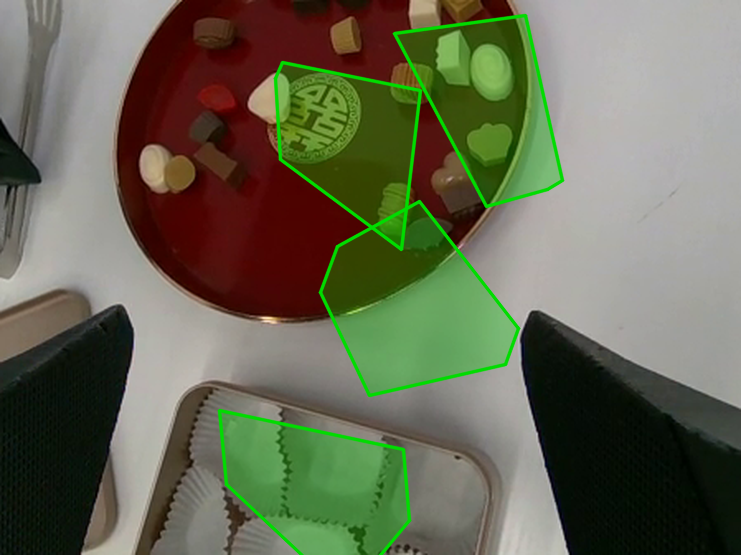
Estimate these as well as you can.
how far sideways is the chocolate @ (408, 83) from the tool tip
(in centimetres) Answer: right: 5cm
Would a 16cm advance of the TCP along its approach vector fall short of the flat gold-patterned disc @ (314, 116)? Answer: yes
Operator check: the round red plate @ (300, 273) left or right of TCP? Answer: left
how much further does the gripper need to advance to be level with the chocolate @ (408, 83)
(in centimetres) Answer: 27cm
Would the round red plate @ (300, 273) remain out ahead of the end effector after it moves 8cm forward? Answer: yes
